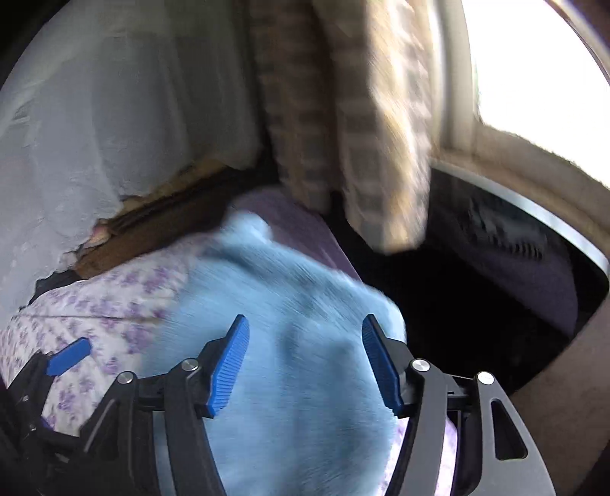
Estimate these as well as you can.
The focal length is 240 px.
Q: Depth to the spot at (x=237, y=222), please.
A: About 19.5 cm.
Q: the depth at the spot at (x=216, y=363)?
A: About 7.5 cm.
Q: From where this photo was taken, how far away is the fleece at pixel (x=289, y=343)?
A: About 13.0 cm.
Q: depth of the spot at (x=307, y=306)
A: About 14.5 cm.
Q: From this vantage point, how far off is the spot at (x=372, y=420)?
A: About 9.4 cm.
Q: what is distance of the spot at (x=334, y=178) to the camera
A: About 33.2 cm.
